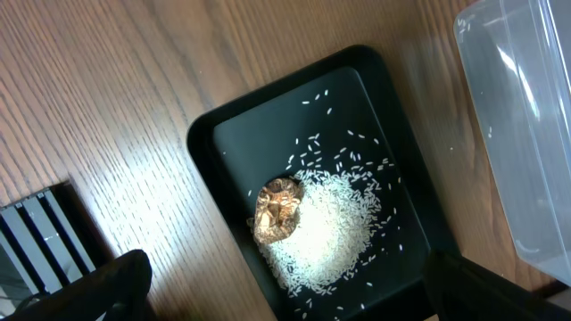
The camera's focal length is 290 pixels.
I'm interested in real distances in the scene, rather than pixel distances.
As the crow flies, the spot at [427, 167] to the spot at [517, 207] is 10.5 centimetres.
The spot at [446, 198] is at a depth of 31.9 centimetres.
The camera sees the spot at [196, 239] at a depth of 29.4 centimetres.
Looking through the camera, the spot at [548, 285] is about 34.4 centimetres away.
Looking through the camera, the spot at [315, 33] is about 28.4 centimetres away.
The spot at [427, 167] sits 31.2 centimetres from the camera.
